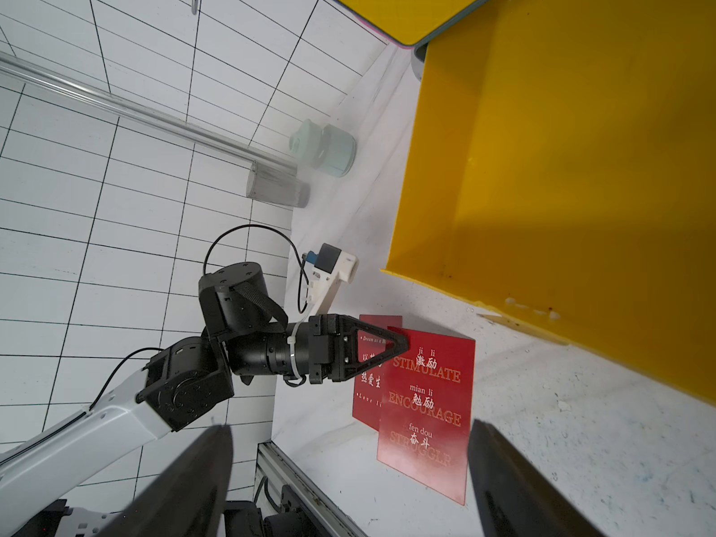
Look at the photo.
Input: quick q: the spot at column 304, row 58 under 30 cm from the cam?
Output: Nope
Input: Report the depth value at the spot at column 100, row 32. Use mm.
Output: 552 mm
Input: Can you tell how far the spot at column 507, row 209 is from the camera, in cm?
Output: 20.7 cm
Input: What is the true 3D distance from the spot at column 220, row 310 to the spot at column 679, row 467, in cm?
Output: 36.2 cm
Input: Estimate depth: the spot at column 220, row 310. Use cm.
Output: 31.5 cm
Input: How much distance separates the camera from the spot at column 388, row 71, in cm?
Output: 52.8 cm
